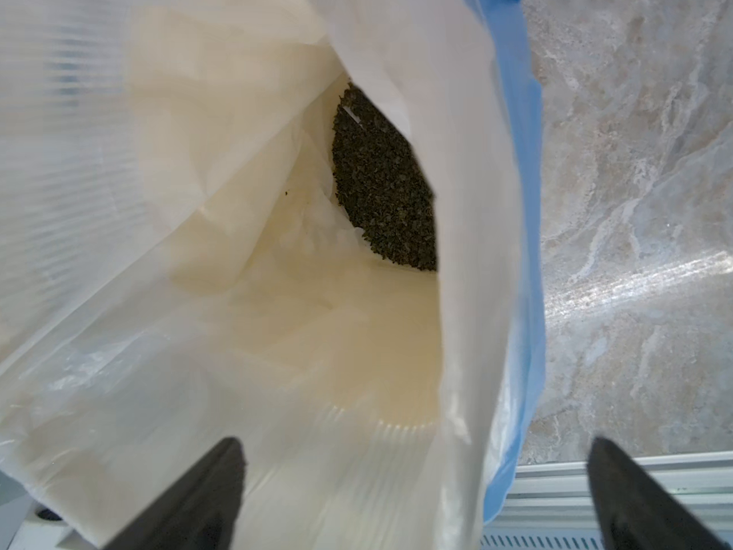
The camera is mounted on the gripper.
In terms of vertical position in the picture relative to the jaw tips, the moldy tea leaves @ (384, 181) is further up.
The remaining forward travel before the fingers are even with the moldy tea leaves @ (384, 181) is 0.29 metres.
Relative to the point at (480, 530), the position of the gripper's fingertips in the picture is higher.
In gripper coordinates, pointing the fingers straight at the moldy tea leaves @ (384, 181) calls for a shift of 0.04 metres left and 0.03 metres down.
